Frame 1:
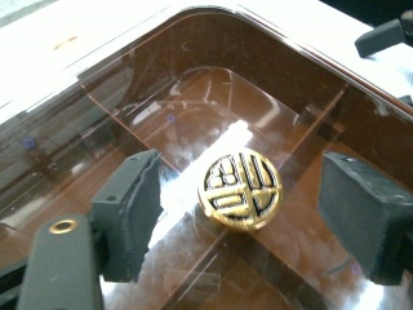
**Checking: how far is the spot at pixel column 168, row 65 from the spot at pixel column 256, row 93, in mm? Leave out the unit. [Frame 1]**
78

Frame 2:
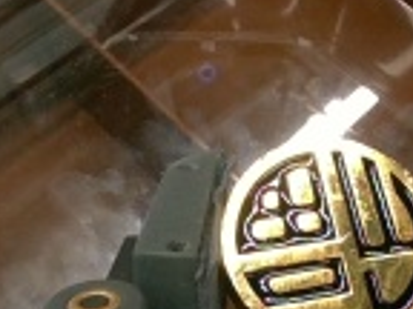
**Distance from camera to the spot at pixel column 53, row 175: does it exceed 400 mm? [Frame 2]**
No.

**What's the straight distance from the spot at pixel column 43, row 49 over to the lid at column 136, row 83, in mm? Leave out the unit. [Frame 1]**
137

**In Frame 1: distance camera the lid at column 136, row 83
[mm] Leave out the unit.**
215

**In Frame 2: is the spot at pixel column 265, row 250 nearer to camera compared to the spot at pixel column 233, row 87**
Yes.

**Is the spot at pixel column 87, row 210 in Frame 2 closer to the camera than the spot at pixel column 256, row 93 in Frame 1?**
Yes.

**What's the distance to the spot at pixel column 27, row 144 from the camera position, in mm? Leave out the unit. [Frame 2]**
213

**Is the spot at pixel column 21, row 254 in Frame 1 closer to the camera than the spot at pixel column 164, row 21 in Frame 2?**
Yes.

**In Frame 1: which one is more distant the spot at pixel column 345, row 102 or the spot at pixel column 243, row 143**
spot at pixel column 243, row 143

